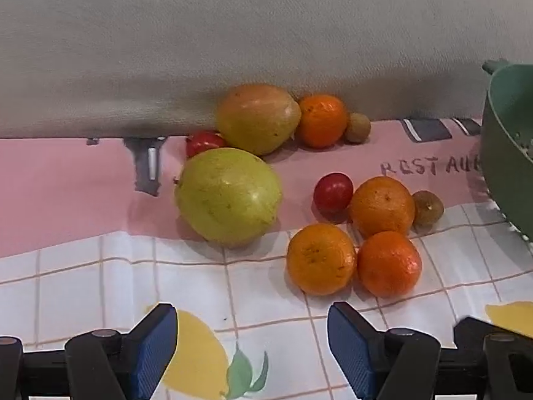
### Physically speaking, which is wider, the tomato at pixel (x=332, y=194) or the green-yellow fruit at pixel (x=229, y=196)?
The green-yellow fruit

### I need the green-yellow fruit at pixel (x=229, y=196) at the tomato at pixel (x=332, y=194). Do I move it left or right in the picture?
Right

